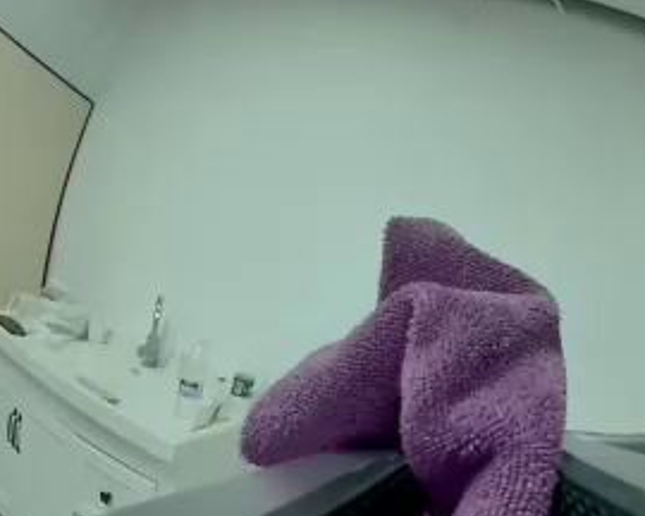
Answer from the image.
[INFO] depth to point (x=299, y=182): 1.42 m
[INFO] line length point (x=166, y=373) to point (x=634, y=173): 1.92 m
[INFO] more distant: point (x=220, y=400) or point (x=166, y=373): point (x=166, y=373)
[INFO] point (x=349, y=273) distance from viewpoint: 1.28 m
[INFO] nearer item, point (x=507, y=68) vs point (x=524, y=488): point (x=524, y=488)
[INFO] distance from camera to point (x=634, y=173): 1.00 m
